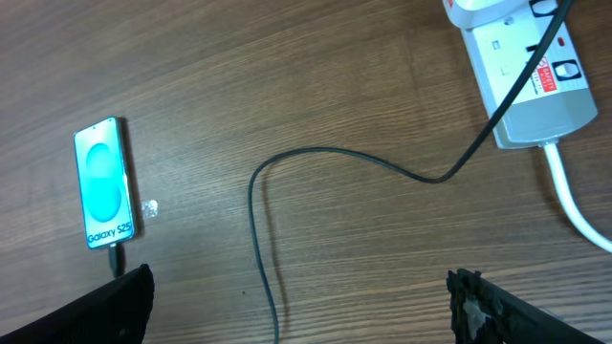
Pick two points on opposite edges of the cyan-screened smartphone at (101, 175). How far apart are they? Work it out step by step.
Real size ≈ 14.2 cm
Edges: (94, 125), (112, 242)
Size in pixels = sqrt((112 - 94)^2 + (242 - 125)^2) = 118 px
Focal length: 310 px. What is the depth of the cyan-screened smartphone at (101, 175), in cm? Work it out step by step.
Depth = focal length * real size / size in pixels = 310 * 14.2 / 118 = 37.3 cm
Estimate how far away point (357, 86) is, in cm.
29.7
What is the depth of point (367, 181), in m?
0.283
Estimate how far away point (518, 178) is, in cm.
25.0
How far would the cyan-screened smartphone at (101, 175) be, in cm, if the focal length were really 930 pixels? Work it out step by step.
Depth = focal length * real size / size in pixels = 930 * 14.2 / 118 = 111.9 cm
